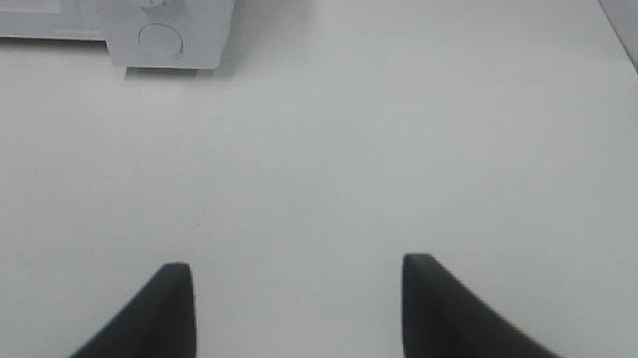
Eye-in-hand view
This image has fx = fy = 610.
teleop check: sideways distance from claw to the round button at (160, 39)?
Left: 98 millimetres.
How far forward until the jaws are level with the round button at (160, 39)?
396 millimetres.
